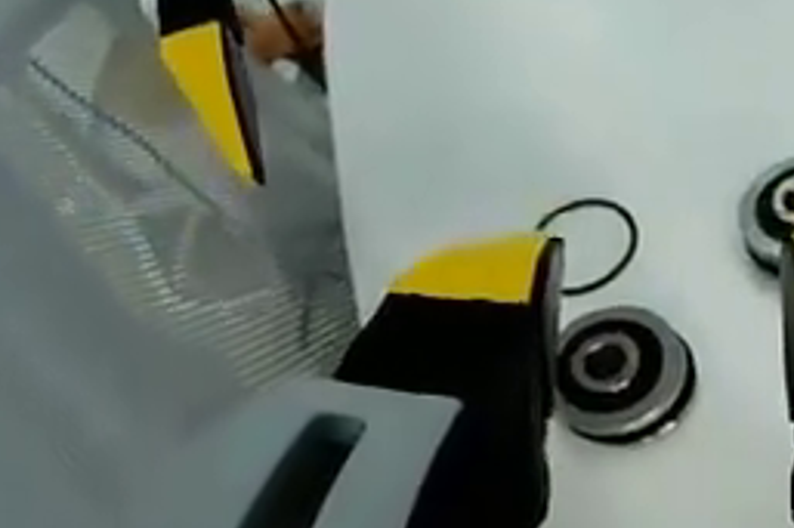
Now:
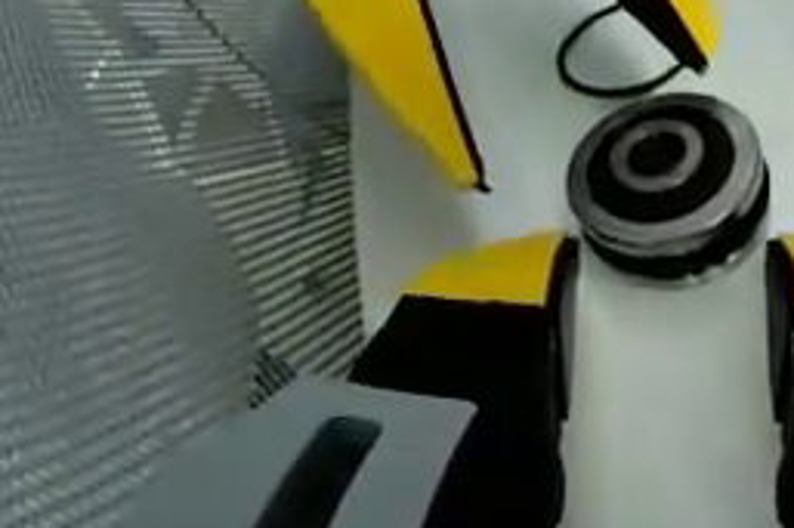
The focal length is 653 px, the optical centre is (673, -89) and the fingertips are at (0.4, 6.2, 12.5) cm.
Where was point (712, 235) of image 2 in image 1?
[653, 418]
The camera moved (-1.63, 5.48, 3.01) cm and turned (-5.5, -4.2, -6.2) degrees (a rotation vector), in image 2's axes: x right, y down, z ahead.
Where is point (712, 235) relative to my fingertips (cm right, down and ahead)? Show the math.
In image 1: (653, 418)
Lens distortion: too large to triangulate
Estimated depth: about 11.3 cm
Right of the camera: about 0.7 cm
Down from the camera: about 6.1 cm
Offset = (right, down, depth) - fingertips = (0.7, 6.1, 11.3) - (0.4, 6.2, 12.5) = (0.3, -0.1, -1.2) cm
Would closing now pinch that exact spot? yes
